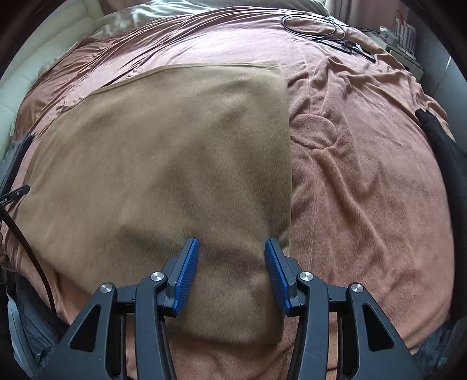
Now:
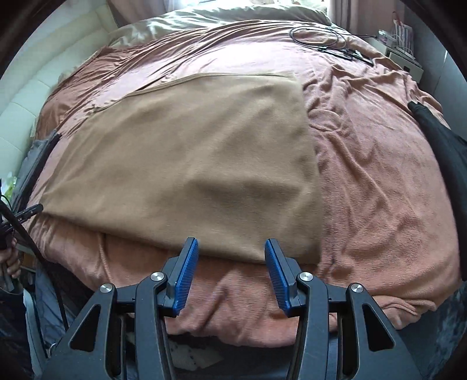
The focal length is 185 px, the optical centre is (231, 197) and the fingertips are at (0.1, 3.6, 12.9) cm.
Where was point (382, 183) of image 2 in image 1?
[382, 227]
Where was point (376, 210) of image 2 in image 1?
[369, 267]
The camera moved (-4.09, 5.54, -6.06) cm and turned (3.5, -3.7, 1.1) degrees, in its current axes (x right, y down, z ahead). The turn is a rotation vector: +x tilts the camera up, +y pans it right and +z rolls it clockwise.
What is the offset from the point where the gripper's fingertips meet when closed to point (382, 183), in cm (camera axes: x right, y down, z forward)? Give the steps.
Match in image 1: (382, 227)
Lens distortion: too large to triangulate
Estimated depth ≈ 19.1 cm
Right of the camera ≈ 20.8 cm
Down from the camera ≈ -1.8 cm
Offset = (right, down, depth) - fingertips = (20.8, -1.8, 19.1) - (0.1, 3.6, 12.9) = (20.7, -5.4, 6.2) cm
Is that point where the fingertips would close? no
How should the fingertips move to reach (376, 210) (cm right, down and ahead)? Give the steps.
Match in image 1: (369, 267)
Lens distortion: too large to triangulate
Estimated depth ≈ 17.8 cm
Right of the camera ≈ 18.3 cm
Down from the camera ≈ 1.6 cm
Offset = (right, down, depth) - fingertips = (18.3, 1.6, 17.8) - (0.1, 3.6, 12.9) = (18.2, -2.0, 4.9) cm
Is that point where the fingertips would close? no
